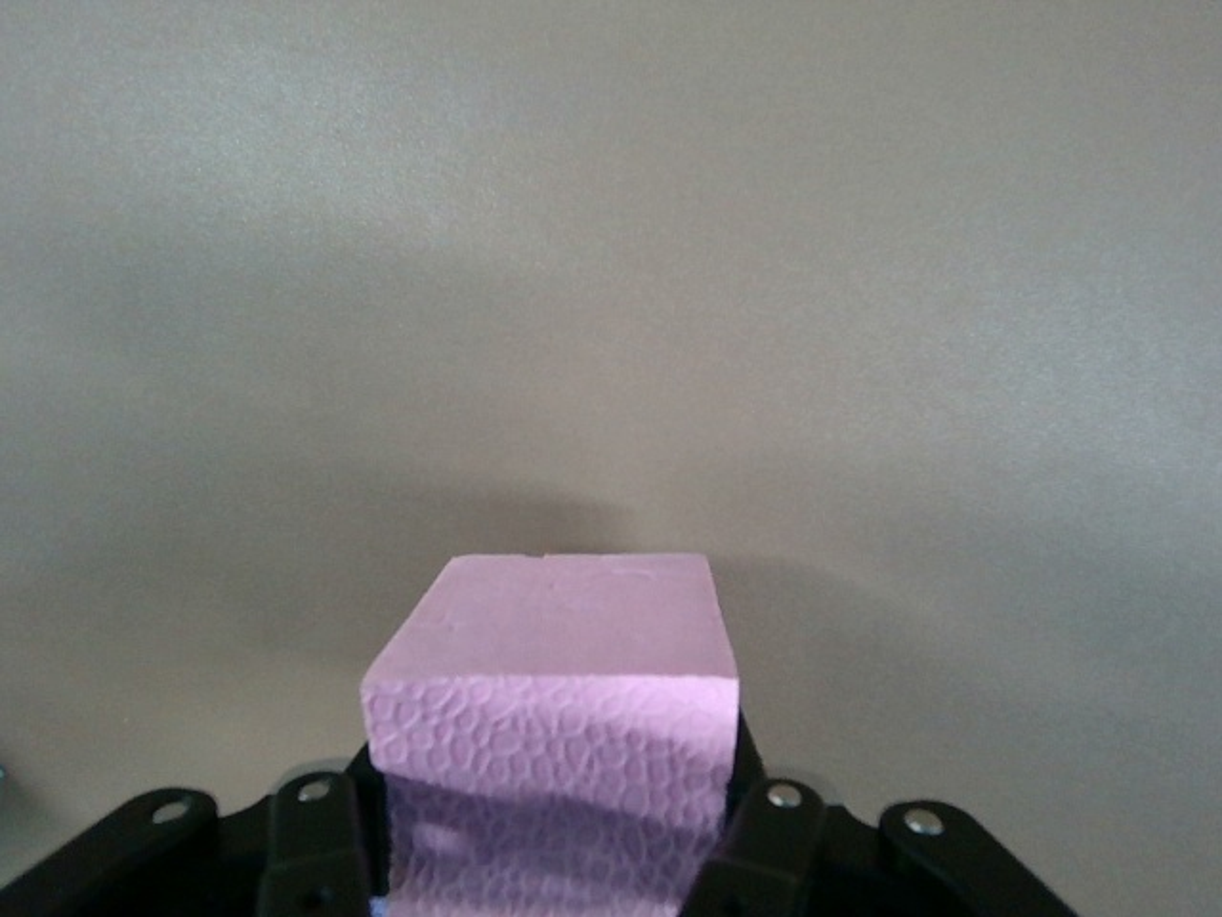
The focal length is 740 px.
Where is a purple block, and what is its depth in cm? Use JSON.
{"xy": [548, 702], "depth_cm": 11.4}
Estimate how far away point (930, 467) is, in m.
0.21
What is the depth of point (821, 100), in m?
0.20
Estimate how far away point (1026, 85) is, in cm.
19.4
